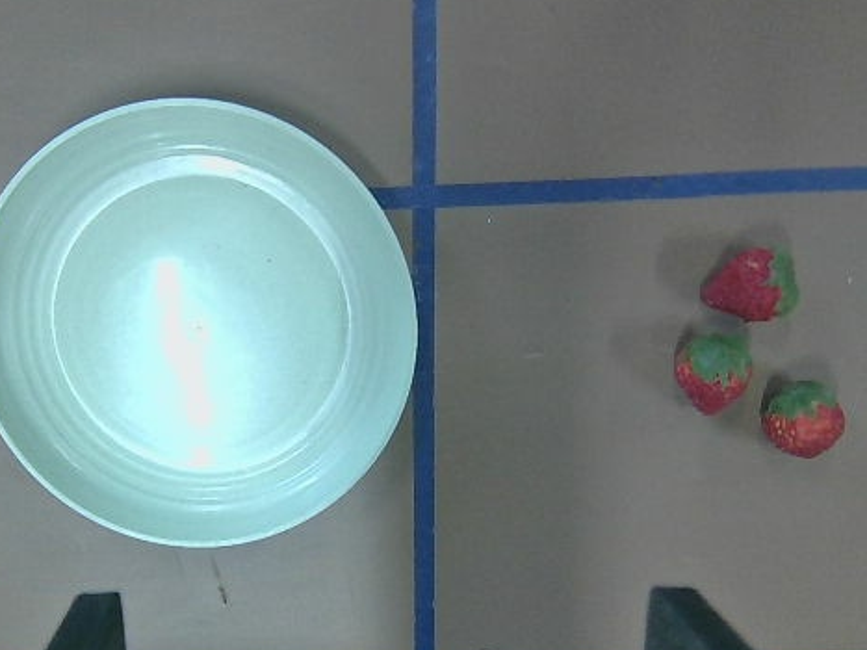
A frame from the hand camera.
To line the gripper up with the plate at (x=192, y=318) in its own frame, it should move 7.5 centimeters left and 2.6 centimeters up.
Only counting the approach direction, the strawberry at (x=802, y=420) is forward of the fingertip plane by 22.2 centimeters.
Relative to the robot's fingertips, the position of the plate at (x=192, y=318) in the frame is higher.
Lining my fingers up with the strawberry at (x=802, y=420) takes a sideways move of 19.2 centimeters right.
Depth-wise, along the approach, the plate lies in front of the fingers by 24.1 centimeters.
